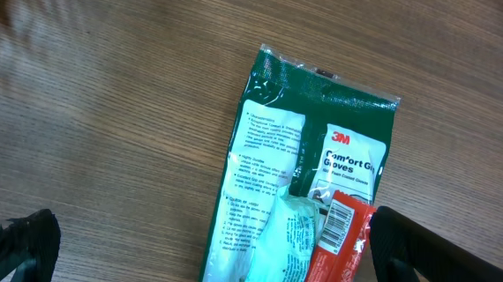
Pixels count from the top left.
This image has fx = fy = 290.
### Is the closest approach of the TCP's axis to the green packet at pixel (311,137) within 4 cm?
No.

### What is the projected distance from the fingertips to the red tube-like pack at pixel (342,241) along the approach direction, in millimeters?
63 mm.

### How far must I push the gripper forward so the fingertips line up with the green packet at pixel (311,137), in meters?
0.131 m.

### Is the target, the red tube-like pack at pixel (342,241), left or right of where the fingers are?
Right.

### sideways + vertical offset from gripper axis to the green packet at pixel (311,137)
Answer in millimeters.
Right: 73 mm, down: 38 mm.

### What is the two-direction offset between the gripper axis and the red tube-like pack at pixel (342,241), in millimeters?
Right: 80 mm, down: 79 mm.

